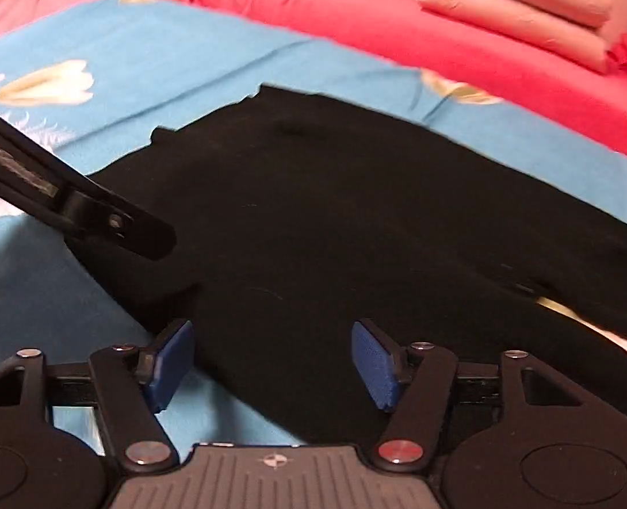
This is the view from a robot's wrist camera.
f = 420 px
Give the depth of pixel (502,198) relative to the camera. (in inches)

13.0 inches

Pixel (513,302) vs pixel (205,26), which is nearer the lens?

pixel (513,302)

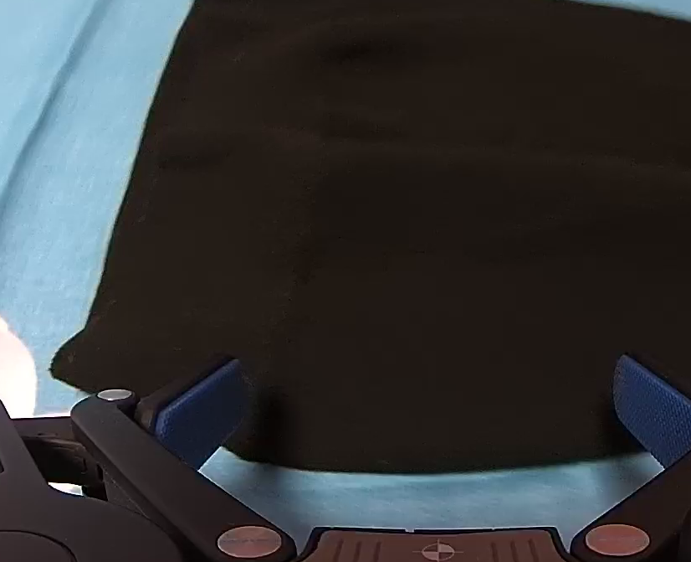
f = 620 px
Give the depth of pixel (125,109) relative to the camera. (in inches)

10.8 inches

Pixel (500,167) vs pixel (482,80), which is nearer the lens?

pixel (500,167)

